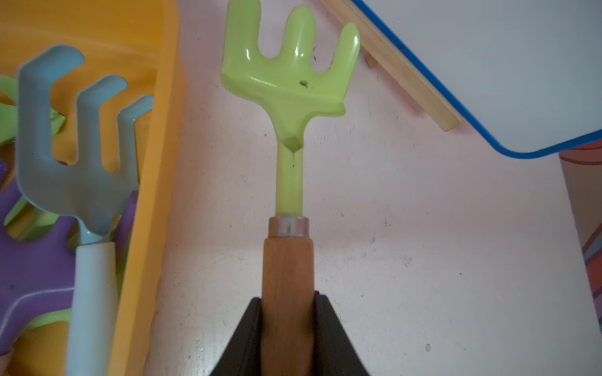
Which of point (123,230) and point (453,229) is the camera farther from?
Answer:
Farther: point (453,229)
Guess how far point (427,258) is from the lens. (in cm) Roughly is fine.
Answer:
Approximately 20 centimeters.
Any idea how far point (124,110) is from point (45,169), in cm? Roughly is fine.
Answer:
I'd say 7 centimeters.
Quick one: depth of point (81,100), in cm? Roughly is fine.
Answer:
About 14 centimeters from the camera.
